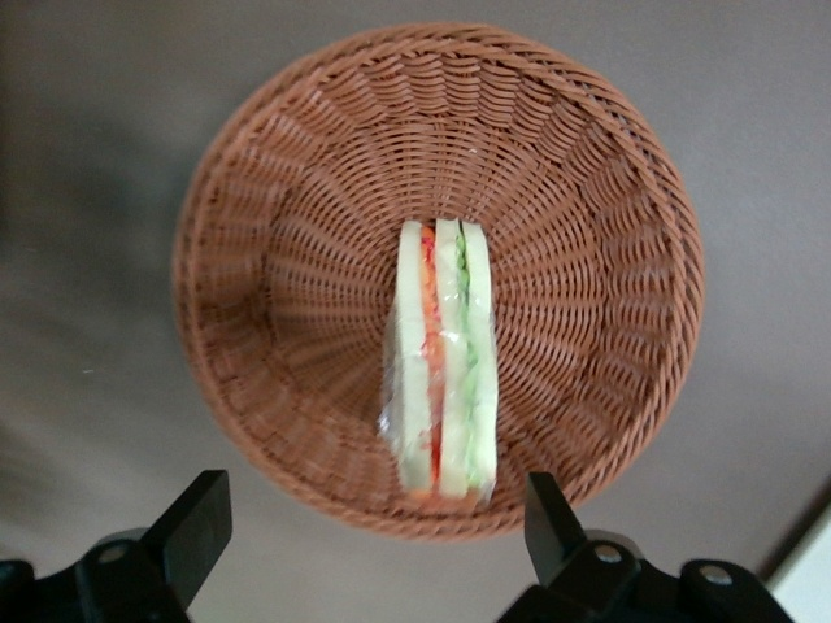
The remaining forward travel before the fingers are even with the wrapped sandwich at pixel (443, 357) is 9.2 centimetres.
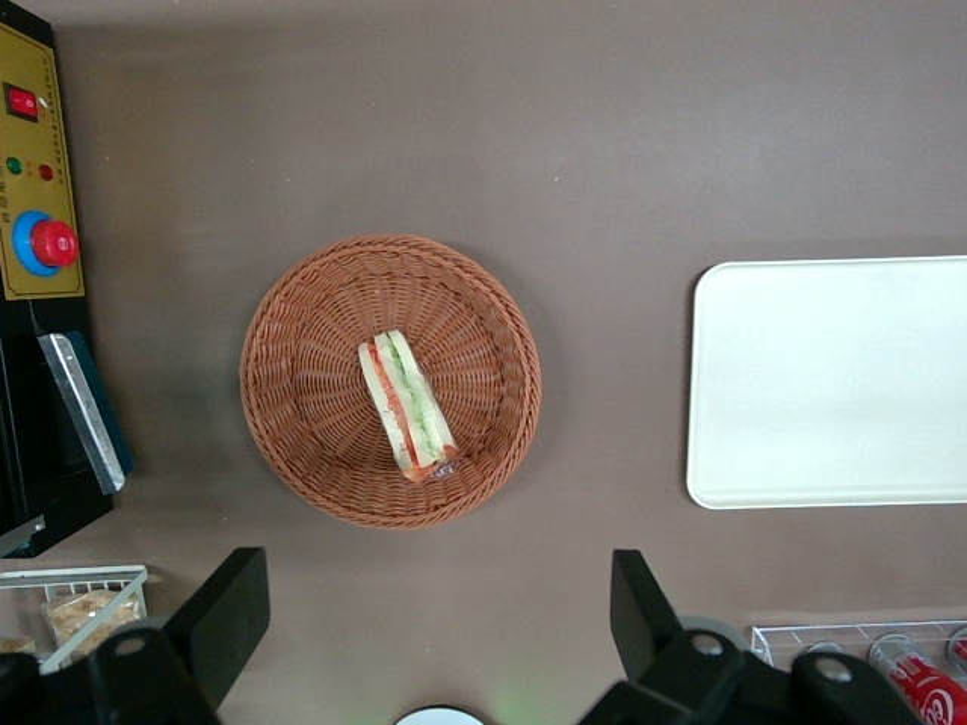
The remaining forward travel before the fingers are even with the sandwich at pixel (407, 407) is 37.2 centimetres.
